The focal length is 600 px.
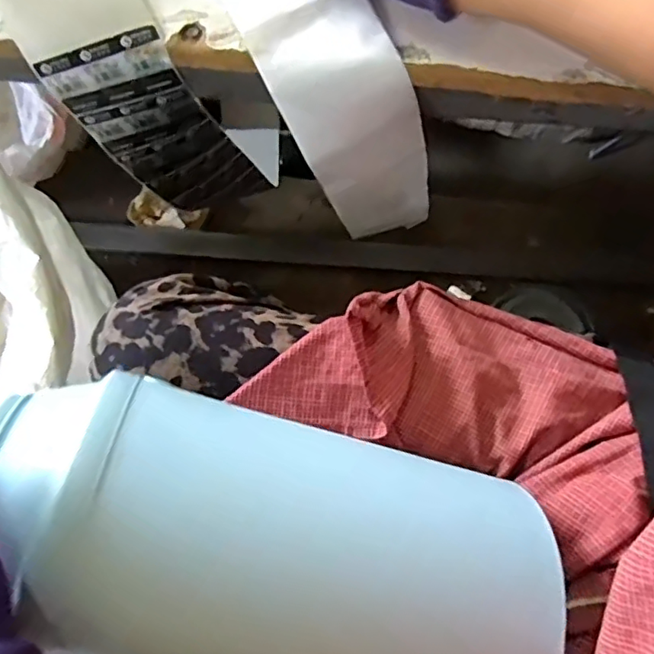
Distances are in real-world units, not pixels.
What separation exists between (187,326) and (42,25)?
24.3 centimetres

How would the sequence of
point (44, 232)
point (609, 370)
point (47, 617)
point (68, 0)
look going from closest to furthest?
point (47, 617)
point (68, 0)
point (609, 370)
point (44, 232)

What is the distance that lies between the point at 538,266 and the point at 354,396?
1.858ft

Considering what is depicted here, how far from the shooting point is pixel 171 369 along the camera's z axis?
1.330 ft

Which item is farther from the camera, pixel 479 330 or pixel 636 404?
pixel 479 330

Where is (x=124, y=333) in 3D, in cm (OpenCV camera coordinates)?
(-13.8, 0.4, 41.0)

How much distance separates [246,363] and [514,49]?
0.301 metres

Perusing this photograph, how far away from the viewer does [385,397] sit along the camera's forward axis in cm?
41.1

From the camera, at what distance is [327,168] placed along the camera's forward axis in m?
0.483

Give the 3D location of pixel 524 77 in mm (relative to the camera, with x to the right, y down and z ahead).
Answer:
(147, -186, 434)

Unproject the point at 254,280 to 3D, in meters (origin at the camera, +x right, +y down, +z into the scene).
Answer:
(-0.114, -0.075, 0.935)

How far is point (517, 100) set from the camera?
0.449 meters

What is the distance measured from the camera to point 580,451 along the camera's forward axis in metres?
0.418

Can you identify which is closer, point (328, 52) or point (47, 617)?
point (47, 617)

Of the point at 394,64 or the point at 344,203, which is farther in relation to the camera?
the point at 344,203

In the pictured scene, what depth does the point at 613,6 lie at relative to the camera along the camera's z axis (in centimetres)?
36.1

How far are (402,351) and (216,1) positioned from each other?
11.63 inches

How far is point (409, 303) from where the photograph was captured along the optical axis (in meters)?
0.465

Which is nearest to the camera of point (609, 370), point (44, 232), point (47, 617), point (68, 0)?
point (47, 617)

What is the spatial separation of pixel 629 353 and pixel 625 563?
0.731ft

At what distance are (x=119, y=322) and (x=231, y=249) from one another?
18.18 inches

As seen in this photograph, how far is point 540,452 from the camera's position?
430 mm

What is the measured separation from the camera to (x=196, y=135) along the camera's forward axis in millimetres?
535
